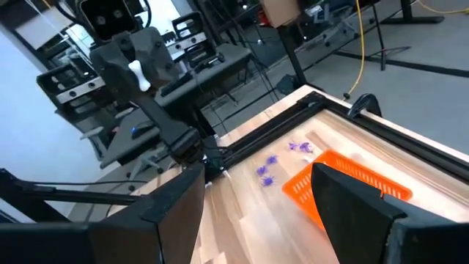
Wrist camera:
Laterally, the tiny purple trinket near (x=267, y=180) lies away from the gripper tips by 0.052 metres right.
The tiny purple trinket near (x=267, y=180) appears at a camera distance of 0.518 metres.
The approach-axis offset between the TCP and the basket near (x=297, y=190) is 0.252 metres.
Aligning the claw with the basket in the end effector's frame takes 0.089 metres right and 0.182 metres down.
In the tool frame, the up-or-down offset from the tool line to the tiny purple trinket near (x=267, y=180) is 0.225 metres down.
